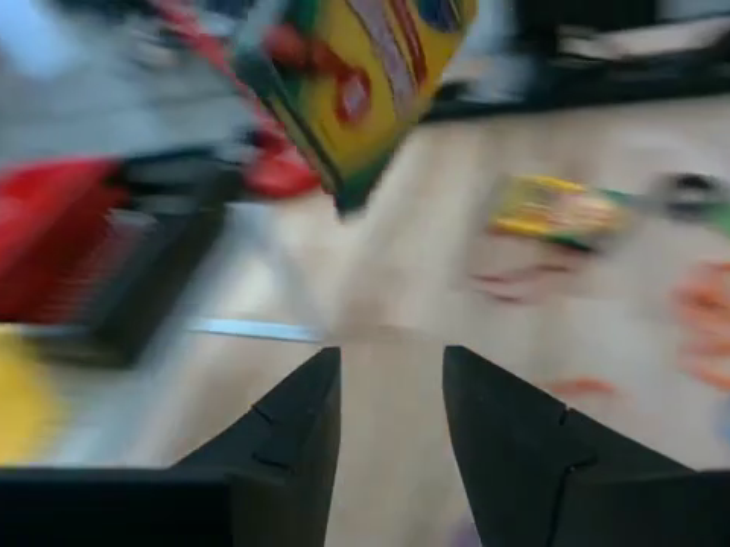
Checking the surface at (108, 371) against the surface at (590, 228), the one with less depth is the surface at (108, 371).
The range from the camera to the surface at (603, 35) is 630 millimeters.
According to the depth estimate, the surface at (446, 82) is 662 millimeters from the camera.
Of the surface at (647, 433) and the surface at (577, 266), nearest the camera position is the surface at (647, 433).
